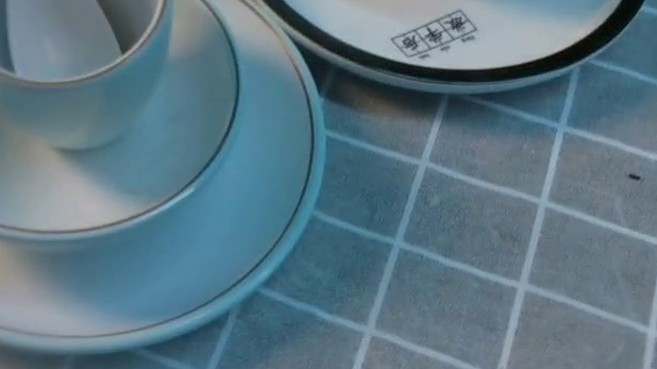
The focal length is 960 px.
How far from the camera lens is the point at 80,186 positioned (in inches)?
14.01

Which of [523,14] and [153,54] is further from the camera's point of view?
[523,14]

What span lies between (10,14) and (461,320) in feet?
0.645

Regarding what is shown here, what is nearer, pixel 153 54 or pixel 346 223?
pixel 153 54

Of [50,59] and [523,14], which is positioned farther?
[523,14]

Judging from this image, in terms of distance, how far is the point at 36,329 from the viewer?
0.322 meters

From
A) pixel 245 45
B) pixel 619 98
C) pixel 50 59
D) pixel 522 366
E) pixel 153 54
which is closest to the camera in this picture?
pixel 153 54

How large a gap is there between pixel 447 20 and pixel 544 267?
11.9 cm

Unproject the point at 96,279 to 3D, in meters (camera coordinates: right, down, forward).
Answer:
(-0.083, 0.034, 0.337)

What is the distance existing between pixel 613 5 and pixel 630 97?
0.129 feet

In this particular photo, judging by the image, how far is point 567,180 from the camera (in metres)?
0.404

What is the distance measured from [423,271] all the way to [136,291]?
0.363ft

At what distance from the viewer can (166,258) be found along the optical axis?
0.343 m

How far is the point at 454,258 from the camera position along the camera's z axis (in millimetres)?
379

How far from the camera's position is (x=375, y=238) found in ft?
1.241

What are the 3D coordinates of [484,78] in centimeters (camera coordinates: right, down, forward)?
(6.2, -4.2, 39.7)

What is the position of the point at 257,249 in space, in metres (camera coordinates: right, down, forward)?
(-0.025, 0.024, 0.348)

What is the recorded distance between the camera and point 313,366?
0.347 meters

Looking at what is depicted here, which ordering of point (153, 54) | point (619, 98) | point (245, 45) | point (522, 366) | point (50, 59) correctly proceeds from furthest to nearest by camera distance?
point (619, 98) > point (245, 45) > point (522, 366) > point (50, 59) > point (153, 54)

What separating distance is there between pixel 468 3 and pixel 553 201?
0.328ft

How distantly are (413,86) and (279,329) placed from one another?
11.5cm

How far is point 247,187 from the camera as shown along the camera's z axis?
1.192 feet

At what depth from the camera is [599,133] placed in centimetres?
41.9
